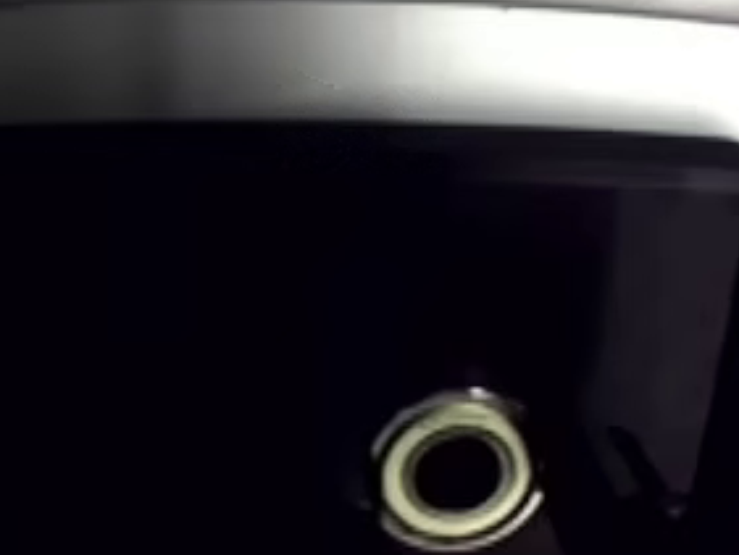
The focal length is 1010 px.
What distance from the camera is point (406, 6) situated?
0.161 meters

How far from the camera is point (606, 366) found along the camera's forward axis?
180 mm

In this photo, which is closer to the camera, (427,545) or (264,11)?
(264,11)

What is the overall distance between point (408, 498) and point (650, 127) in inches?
3.10

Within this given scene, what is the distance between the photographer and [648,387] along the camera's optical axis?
183mm

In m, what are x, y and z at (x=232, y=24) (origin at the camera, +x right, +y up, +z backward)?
(-0.022, 0.041, -0.160)

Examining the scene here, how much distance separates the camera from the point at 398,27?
0.163 m

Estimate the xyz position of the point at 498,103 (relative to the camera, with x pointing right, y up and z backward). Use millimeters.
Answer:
(22, 29, -169)

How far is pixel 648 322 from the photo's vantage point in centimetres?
17.8

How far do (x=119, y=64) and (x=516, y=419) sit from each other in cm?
9.2

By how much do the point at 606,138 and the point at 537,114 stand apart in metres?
0.012

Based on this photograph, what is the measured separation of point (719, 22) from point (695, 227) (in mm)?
37

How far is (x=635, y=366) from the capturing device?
18.1cm

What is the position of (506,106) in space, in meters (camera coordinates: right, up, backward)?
(0.023, 0.029, -0.169)

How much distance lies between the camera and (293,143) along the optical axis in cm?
15.9

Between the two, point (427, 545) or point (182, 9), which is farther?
point (427, 545)

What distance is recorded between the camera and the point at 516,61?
16.6cm

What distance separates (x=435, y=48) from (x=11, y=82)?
0.232 feet

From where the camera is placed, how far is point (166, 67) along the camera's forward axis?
0.530ft

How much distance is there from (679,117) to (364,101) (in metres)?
0.056
